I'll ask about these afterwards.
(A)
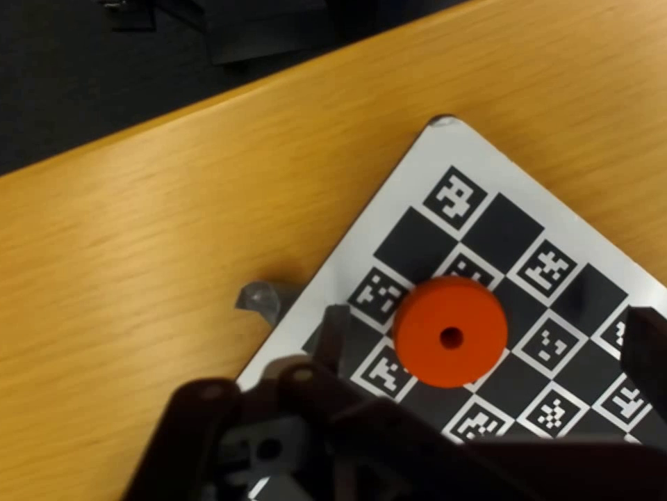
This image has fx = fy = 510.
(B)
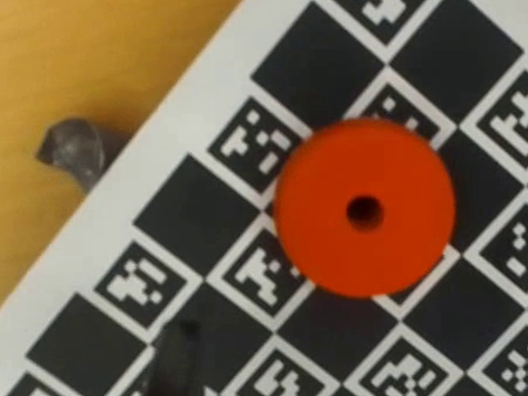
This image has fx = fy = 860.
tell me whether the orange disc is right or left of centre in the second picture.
right
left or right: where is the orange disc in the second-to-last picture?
right
